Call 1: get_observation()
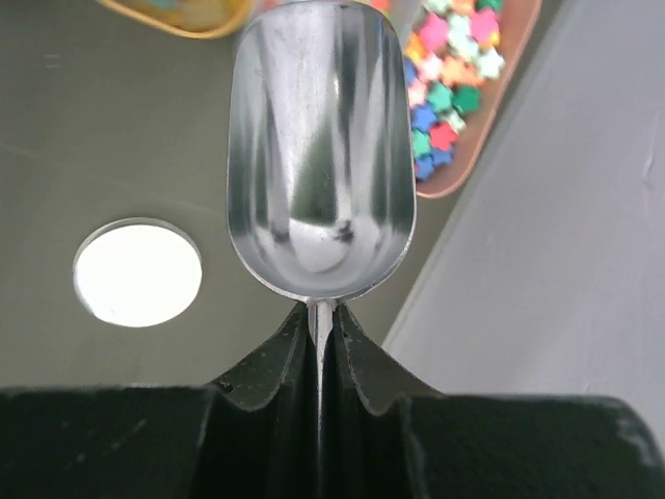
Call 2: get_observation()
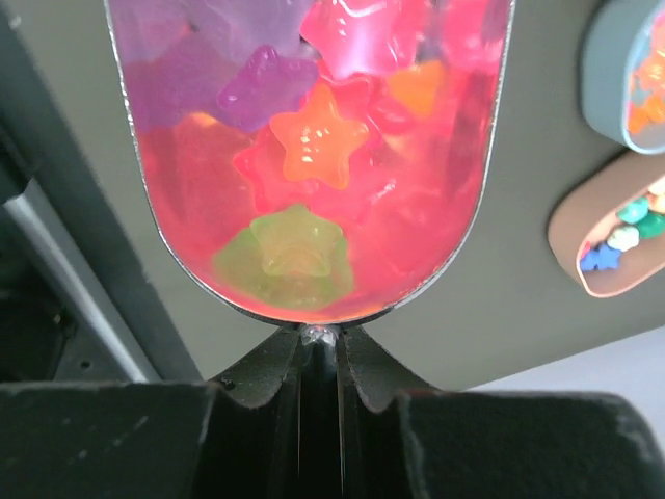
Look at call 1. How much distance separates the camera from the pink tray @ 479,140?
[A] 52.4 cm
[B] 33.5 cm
B
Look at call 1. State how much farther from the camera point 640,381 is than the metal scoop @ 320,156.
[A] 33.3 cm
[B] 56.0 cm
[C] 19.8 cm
C
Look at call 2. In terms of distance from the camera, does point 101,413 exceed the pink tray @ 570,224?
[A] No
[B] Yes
A
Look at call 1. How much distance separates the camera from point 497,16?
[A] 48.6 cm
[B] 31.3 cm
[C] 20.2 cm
B
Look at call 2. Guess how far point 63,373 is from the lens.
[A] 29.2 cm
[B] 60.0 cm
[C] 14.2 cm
A
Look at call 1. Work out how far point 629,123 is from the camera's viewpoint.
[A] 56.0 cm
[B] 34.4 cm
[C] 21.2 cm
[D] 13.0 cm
B
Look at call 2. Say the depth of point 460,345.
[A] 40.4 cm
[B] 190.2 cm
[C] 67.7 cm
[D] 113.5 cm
A
